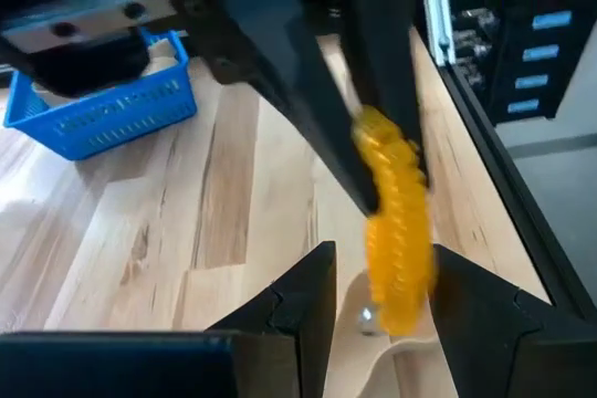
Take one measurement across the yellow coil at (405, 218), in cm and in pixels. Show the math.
Real size ≈ 1.6 cm
Endpoints: (367, 222), (427, 216)
Size in pixels = √((427 - 367)² + (222 - 216)²) = 60 px
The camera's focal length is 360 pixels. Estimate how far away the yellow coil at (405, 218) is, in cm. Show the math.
Depth = focal length × real size / size in pixels = 360 × 1.6 / 60 = 9.6 cm
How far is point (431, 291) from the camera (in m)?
0.100
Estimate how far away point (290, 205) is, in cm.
27.2
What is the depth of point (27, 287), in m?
0.251
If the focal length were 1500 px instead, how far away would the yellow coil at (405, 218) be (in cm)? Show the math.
Depth = focal length × real size / size in pixels = 1500 × 1.6 / 60 = 40.0 cm
